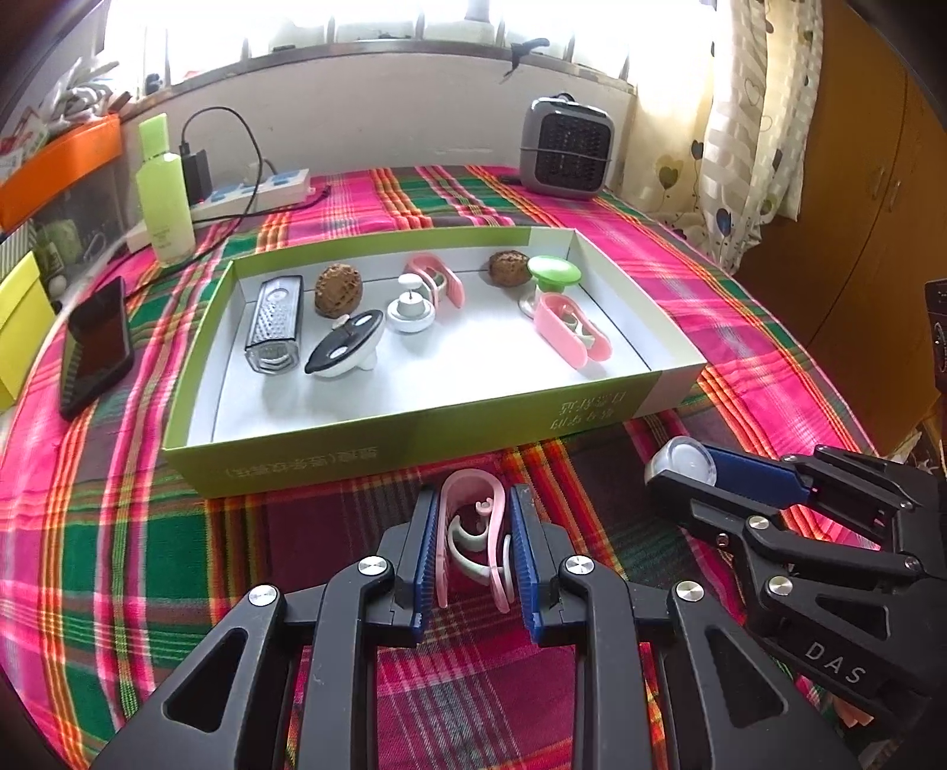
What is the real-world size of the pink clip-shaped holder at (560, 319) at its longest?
about 1.9 inches
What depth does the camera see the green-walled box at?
about 7.0 inches
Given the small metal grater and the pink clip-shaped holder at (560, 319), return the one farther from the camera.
the pink clip-shaped holder
